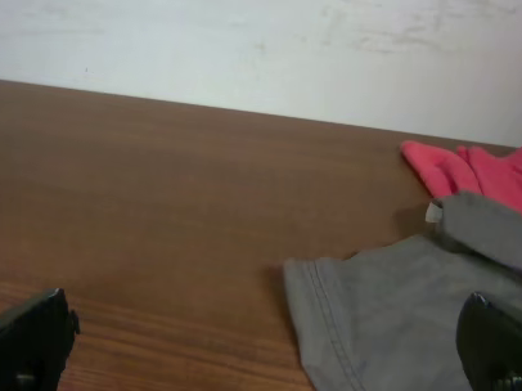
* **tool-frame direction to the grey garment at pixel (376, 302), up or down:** Down
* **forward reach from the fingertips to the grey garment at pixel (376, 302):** 174 mm
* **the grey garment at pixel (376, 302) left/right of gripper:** Right
